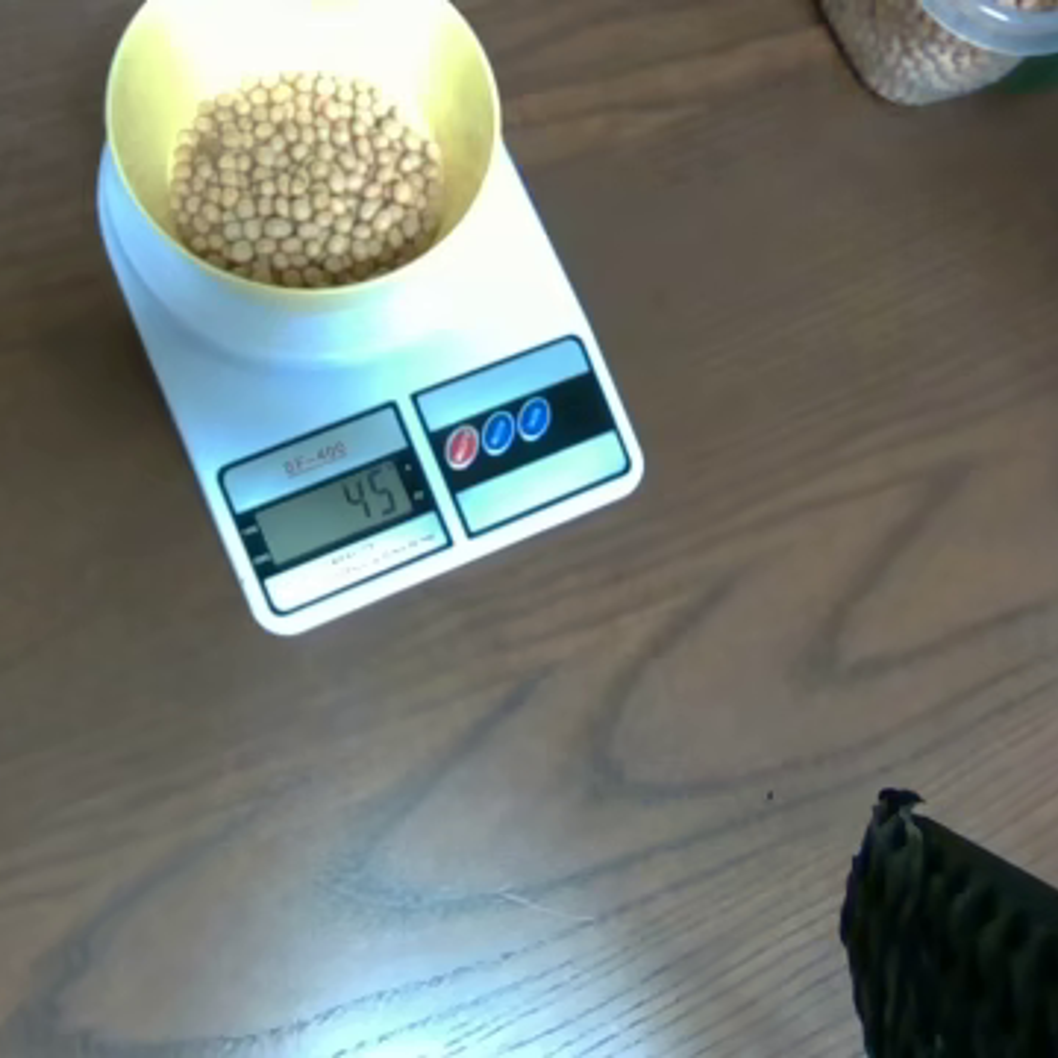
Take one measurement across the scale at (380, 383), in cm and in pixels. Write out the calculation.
True size ≈ 14.9 cm
Edge pixels: (172, 405), (555, 253)
Size in the image = √((555 - 172)² + (405 - 253)²) = 412 px
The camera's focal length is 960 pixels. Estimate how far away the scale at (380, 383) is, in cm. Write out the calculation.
Distance = focal length × true size / size in the image = 960 × 14.9 / 412 = 34.7 cm
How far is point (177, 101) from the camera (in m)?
0.314
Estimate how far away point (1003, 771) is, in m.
0.359
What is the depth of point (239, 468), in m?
0.325
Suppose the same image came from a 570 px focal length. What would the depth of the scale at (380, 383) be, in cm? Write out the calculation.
Distance = focal length × true size / size in the image = 570 × 14.9 / 412 = 20.6 cm
